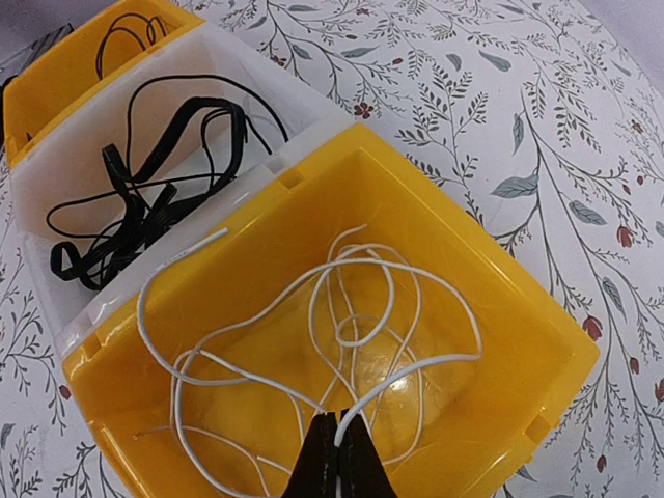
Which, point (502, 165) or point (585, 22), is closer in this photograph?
point (502, 165)

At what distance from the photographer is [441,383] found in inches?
6.20

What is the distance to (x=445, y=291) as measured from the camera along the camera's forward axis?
5.06 inches

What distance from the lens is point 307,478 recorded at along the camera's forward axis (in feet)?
0.20

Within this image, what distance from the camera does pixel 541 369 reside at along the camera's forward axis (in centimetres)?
9.6

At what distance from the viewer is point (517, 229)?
0.623ft

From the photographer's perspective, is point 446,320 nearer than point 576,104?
Yes

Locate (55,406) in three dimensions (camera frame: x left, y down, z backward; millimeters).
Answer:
(177, 102, -160)

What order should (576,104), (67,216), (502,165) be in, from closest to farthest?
(67,216)
(502,165)
(576,104)

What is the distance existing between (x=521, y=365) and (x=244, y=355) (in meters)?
0.13

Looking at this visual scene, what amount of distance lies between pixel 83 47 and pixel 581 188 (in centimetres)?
38.4

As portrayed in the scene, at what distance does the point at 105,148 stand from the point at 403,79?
0.21m

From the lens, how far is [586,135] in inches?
8.52

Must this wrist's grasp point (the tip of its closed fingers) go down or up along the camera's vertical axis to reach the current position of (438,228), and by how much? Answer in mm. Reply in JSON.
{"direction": "up", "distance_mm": 58}

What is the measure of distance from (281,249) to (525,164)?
17.4cm

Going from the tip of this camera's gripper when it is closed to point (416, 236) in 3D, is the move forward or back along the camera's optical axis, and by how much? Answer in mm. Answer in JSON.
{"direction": "forward", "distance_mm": 29}

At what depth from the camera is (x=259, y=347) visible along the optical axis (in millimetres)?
168

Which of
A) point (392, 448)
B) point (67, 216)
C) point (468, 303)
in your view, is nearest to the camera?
point (468, 303)

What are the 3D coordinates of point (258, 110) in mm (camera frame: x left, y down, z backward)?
(37, -68, -165)

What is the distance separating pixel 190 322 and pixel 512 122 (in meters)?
0.24

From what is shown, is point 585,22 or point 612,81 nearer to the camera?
point 612,81

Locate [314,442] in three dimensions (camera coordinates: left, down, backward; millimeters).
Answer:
(4, 47, -76)

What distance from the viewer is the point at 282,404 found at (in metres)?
0.16

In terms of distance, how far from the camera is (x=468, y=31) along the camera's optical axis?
0.878 ft

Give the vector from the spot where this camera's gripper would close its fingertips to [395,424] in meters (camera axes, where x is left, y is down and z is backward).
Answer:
(-0.028, 0.032, -0.057)

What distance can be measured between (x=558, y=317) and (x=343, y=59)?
9.51 inches

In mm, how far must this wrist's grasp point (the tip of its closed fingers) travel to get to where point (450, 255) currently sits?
65
